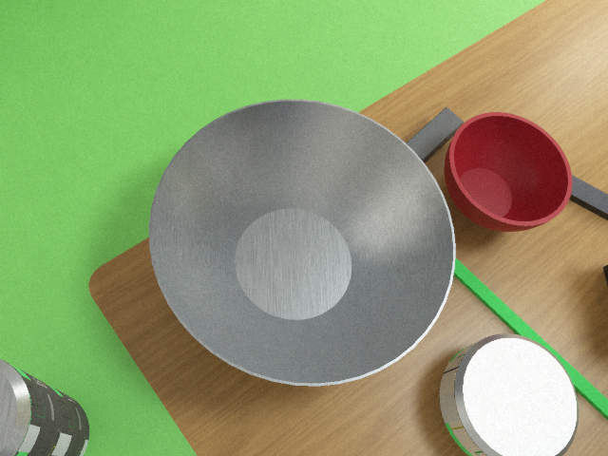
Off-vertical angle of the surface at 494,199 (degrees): 90
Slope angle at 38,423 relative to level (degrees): 90
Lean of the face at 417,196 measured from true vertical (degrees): 37
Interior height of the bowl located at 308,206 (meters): 0.063
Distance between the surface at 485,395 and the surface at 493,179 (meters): 0.182
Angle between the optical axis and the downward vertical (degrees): 25
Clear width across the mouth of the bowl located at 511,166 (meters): 0.088
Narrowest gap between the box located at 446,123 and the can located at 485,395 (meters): 0.141
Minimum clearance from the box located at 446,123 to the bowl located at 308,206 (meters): 0.053
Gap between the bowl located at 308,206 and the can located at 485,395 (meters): 0.048
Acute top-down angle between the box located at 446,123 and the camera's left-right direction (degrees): 46
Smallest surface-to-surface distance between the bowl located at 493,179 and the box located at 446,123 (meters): 0.012
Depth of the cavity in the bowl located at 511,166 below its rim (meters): 0.044
